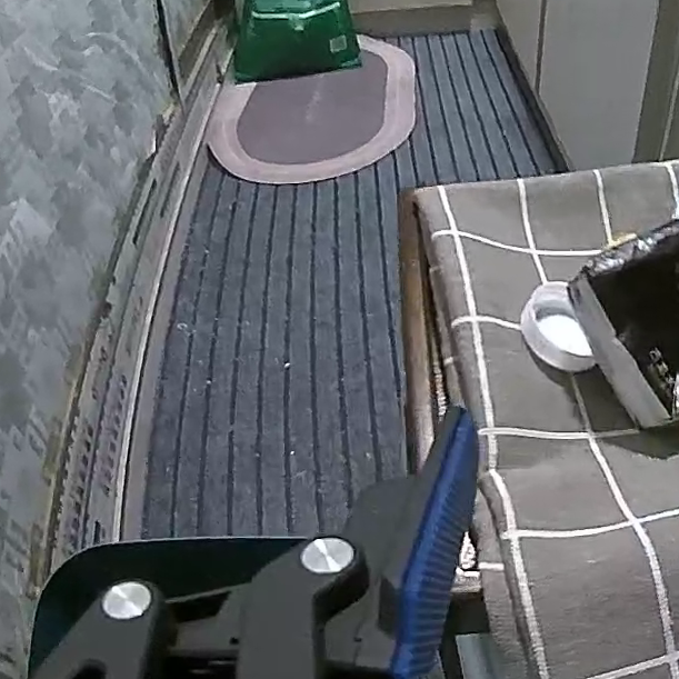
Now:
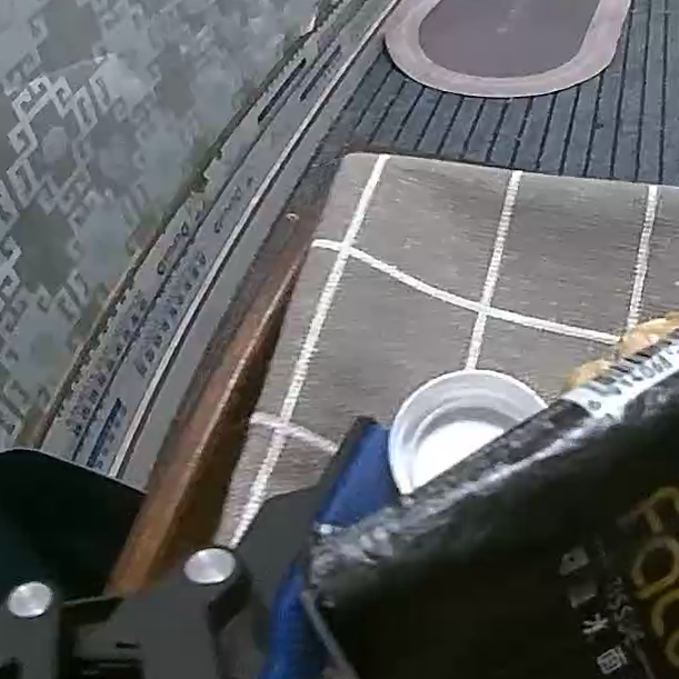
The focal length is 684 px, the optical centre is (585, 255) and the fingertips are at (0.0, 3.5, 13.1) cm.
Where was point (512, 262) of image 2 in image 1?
[537, 225]
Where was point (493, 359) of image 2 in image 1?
[554, 275]
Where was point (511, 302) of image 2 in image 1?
[547, 245]
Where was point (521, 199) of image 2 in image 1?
[529, 191]
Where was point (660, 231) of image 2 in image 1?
[608, 191]
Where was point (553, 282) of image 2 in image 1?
[564, 231]
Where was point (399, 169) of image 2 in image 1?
[452, 189]
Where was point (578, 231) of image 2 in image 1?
[566, 201]
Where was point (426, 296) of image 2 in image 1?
[504, 249]
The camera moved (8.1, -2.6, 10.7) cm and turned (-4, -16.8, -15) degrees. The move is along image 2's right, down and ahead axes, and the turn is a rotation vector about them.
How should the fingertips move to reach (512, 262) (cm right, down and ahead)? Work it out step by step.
In image 1: (537, 225)
Lens distortion: small
Corrected for the turn = (537, 225) rotated by (4, 16.8, 15) degrees = (755, 191)
Disparity in x = 755 - 512 = 243 px
Pixels from centre = 755 - 585 = 170 px
Depth = (focal length * move right - pixels from centre * move ahead) / disparity = (684 * 8.1 - 170 * 10.7) / 243 = (5540.4 - 1819) / 243 = 3721.4 / 243 = 15.3 cm
Right of the camera = (x - centre x) * depth / focal length = (512 - 585) * 15.3 / 684 = -1.6 cm
Down from the camera = (y - centre y) * depth / focal length = (262 - 255) * 15.3 / 684 = 0.2 cm
From the fingertips = (right, down, depth) - fingertips = (-1.6, 0.2, 15.3) - (0.0, 3.5, 13.1) = (-1.6, -3.3, 2.2) cm
Between the fingers? no
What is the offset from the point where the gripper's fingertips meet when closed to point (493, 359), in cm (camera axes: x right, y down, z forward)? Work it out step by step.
In image 1: (554, 275)
Lens distortion: small
Corrected for the turn = (554, 275) rotated by (4, 16.8, 15) degrees = (758, 245)
Disparity in x = 758 - 493 = 265 px
Pixels from centre = 758 - 585 = 173 px
Depth = (focal length * move right - pixels from centre * move ahead) / disparity = (684 * 8.1 - 173 * 10.7) / 265 = (5540.4 - 1851.1) / 265 = 3689.3 / 265 = 13.9 cm
Right of the camera = (x - centre x) * depth / focal length = (493 - 585) * 13.9 / 684 = -1.9 cm
Down from the camera = (y - centre y) * depth / focal length = (359 - 255) * 13.9 / 684 = 2.1 cm
From the fingertips = (right, down, depth) - fingertips = (-1.9, 2.1, 13.9) - (0.0, 3.5, 13.1) = (-1.9, -1.4, 0.8) cm
Between the fingers? maybe
